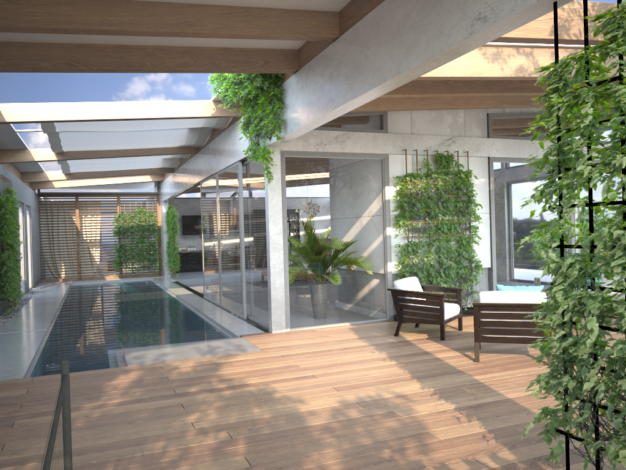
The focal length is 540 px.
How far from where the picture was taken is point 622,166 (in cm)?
256

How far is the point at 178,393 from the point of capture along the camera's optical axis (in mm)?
4979

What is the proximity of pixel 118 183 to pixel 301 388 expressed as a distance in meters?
16.7

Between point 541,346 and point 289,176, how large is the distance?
531cm

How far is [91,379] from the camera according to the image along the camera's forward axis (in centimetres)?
556

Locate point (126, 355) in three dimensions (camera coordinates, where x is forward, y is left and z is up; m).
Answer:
(6.67, 2.29, -1.49)

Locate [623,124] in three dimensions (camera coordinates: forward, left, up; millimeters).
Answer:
(2692, -1541, 548)

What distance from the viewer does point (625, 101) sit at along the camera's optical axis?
2608 millimetres

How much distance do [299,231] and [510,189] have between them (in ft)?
13.3

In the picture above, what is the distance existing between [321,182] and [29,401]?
4.86m

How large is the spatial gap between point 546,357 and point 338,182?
553 cm

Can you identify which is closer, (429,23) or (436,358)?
(429,23)

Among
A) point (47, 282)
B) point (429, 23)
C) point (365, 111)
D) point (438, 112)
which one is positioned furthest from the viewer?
point (47, 282)

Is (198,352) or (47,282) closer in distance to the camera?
(198,352)

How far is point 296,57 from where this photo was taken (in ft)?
21.6

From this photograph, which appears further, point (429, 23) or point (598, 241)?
point (429, 23)

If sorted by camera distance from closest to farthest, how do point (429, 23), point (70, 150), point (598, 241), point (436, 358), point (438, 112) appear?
point (598, 241)
point (429, 23)
point (436, 358)
point (438, 112)
point (70, 150)

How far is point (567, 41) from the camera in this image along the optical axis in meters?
5.35

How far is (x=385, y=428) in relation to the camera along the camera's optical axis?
395cm

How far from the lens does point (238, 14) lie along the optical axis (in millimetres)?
5115

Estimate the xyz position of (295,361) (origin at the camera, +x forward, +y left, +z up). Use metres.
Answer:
(6.10, 0.20, -1.42)

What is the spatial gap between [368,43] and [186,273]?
1735cm

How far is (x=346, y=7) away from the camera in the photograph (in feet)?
17.5
